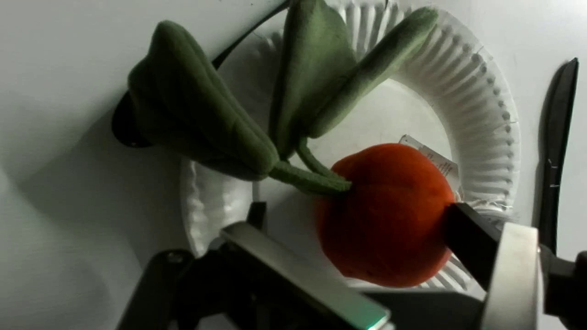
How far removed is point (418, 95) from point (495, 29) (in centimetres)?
7.1

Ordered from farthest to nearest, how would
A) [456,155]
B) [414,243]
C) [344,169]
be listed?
[456,155] → [344,169] → [414,243]

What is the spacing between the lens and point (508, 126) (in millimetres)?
219

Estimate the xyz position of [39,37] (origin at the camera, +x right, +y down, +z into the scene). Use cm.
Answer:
(-12.8, -6.5, 16.9)

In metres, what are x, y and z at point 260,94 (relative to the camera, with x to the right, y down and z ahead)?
(-0.019, -0.040, 0.186)

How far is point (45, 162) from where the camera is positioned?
0.588 feet

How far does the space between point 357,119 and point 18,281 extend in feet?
0.705

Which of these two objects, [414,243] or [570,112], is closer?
[414,243]

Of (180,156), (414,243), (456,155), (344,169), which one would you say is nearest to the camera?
(414,243)

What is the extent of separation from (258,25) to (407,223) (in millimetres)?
134

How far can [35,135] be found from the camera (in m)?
0.176

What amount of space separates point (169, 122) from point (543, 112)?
0.847ft

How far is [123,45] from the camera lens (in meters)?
0.178

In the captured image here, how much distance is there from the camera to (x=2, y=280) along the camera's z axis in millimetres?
184

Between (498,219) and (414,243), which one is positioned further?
(498,219)

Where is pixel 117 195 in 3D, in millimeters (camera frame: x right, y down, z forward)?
(-100, 16, 190)

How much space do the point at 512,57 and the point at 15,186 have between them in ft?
1.032

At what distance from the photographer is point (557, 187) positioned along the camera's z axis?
256mm

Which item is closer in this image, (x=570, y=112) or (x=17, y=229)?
(x=17, y=229)

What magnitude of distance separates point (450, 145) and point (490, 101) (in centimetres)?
3.6

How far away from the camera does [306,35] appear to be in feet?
0.469

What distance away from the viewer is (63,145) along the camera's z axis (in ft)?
0.590

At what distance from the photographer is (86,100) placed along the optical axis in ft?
0.586
